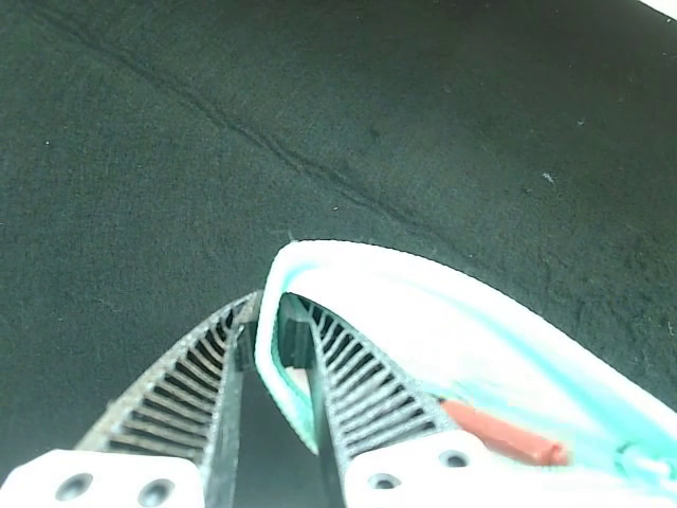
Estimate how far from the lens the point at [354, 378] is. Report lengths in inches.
Approximately 4.0 in

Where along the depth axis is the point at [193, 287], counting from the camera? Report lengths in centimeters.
Approximately 20.2 cm

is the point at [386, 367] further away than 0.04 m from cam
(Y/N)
Y

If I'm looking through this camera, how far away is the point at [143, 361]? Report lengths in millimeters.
Approximately 191 mm

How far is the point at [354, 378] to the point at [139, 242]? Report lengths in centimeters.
Approximately 14.5 cm

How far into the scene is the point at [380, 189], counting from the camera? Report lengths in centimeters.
Approximately 22.5 cm

